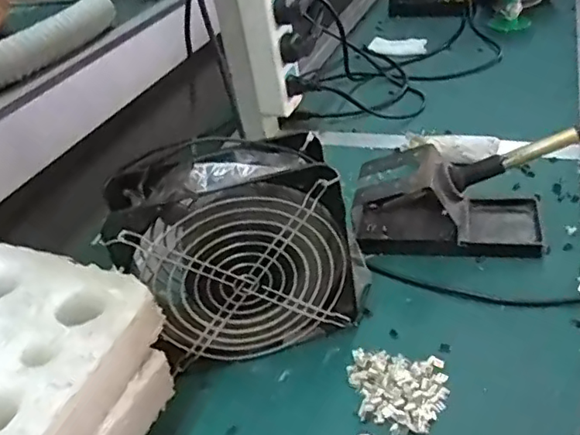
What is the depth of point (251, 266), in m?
0.379
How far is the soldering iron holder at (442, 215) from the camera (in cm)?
50.5
